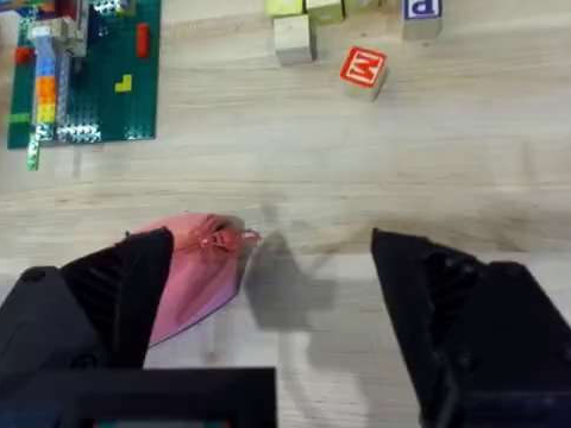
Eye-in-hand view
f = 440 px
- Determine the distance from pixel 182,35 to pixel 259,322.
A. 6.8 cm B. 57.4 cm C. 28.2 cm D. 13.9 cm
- C.
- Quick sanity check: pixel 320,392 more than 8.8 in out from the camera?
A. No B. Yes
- B.
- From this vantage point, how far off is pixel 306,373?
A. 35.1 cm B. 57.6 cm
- A.
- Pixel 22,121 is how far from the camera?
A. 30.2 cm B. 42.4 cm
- B.
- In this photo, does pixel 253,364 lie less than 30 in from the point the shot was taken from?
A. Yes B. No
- A.
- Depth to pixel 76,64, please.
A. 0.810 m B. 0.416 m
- B.
